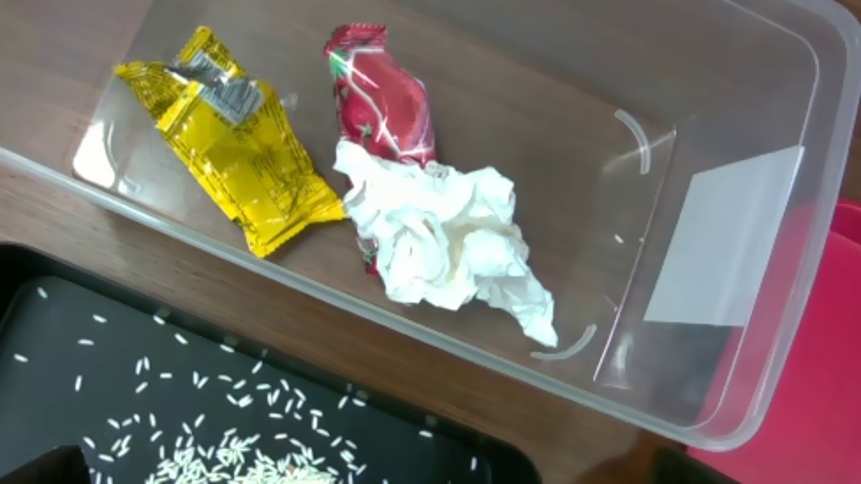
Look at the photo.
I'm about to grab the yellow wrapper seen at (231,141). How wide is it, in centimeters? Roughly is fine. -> Best guess: 5 cm.
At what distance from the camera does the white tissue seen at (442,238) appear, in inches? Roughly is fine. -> 10 in or so.
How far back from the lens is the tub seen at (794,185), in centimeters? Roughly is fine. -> Around 23 cm.
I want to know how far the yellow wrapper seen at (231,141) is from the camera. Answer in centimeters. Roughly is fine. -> 24 cm.
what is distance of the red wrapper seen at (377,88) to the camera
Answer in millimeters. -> Close to 259 mm.
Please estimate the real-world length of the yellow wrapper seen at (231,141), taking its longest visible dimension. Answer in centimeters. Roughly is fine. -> My estimate is 9 cm.
